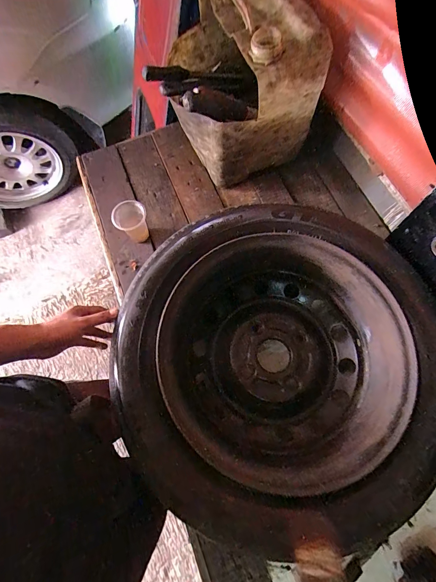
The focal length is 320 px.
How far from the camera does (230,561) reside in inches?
21.74

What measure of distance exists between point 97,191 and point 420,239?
0.71 m

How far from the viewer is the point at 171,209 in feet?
2.58

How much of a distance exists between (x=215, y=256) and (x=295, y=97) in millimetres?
348

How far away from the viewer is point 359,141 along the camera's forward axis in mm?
667

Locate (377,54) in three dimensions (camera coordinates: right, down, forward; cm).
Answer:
(27.4, -40.7, 54.3)

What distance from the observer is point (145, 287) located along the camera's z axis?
20.95 inches

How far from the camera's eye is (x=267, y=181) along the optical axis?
798mm

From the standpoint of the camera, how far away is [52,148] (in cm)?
140.1

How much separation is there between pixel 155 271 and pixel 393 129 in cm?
49.0

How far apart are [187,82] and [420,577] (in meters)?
0.95

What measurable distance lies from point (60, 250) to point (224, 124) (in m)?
1.23

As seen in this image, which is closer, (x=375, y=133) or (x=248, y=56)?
(x=248, y=56)

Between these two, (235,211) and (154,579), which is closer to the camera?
(235,211)

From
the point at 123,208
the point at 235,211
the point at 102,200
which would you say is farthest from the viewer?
the point at 102,200

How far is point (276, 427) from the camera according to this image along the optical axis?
0.58 meters

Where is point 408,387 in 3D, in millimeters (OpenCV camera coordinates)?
(273, 137, 475)

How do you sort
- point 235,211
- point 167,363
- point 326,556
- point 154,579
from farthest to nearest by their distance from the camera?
point 154,579 → point 235,211 → point 167,363 → point 326,556

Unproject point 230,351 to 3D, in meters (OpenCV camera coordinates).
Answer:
(0.023, 0.109, 0.598)

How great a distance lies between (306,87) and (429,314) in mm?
458

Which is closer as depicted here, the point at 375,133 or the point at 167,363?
the point at 167,363

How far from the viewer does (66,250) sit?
1.57 metres

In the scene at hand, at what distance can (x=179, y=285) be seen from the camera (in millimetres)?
535
